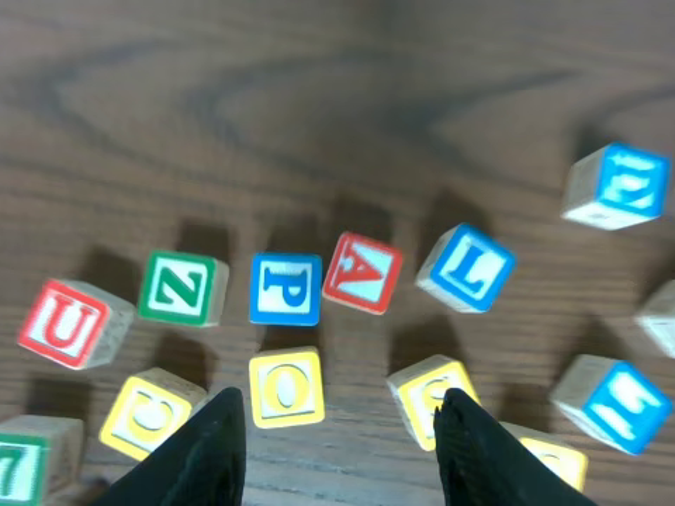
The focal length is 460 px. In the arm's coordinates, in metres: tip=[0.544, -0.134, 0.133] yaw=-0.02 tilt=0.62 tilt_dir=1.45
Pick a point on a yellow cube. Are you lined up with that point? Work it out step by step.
Yellow cube: at (286, 371)
Going straight down, the gripper lands at: (317, 369)
Gap right in the image ≈ -0.014 m
Gap up in the image ≈ -0.001 m
Image right, in the arm's axes = (cos(yaw), sin(yaw)) = (cos(-0.02), sin(-0.02)) = (1.000, -0.020)
Image up, in the arm's axes = (-sin(yaw), cos(yaw)) = (0.020, 1.000)
Move = gap right * image right + gap up * image up = -0.014 * (1.000, -0.020) + (-0.001) * (0.020, 1.000) = (-0.014, -0.001) m
Target = tip + move = (0.544, -0.134) + (-0.014, -0.001) = (0.530, -0.135) m
Distance to move = sqrt((-0.014)^2 + (-0.001)^2) = 0.014 m
Lined up (within 0.02 m)? 0.014 < 0.02, so yes
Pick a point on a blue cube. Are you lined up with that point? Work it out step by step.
Blue cube: at (286, 274)
Going straight down, the gripper lands at: (317, 369)
Gap right in the image ≈ -0.015 m
Gap up in the image ≈ 0.041 m
Image right, in the arm's axes = (cos(yaw), sin(yaw)) = (cos(-0.02), sin(-0.02)) = (1.000, -0.020)
Image up, in the arm's axes = (-sin(yaw), cos(yaw)) = (0.020, 1.000)
Move = gap right * image right + gap up * image up = -0.015 * (1.000, -0.020) + 0.041 * (0.020, 1.000) = (-0.014, 0.041) m
Target = tip + move = (0.544, -0.134) + (-0.014, 0.041) = (0.530, -0.093) m
Distance to move = sqrt((-0.014)^2 + 0.041^2) = 0.043 m
Lined up (within 0.02 m)? 0.043 >= 0.02, so no
